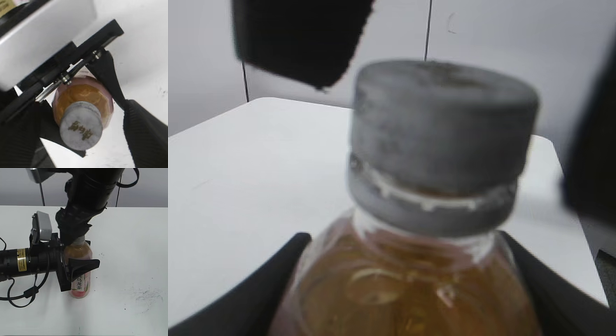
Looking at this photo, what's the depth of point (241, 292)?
The camera is 0.083m from point (241, 292).
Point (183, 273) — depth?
Its depth is about 0.245m.
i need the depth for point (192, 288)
0.235m, roughly.
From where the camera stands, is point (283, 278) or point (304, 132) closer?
point (283, 278)
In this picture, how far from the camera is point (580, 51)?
Roughly 0.436m.
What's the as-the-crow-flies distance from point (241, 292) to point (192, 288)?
Roughly 0.191m in a straight line.
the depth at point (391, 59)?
Estimated at 0.495m.
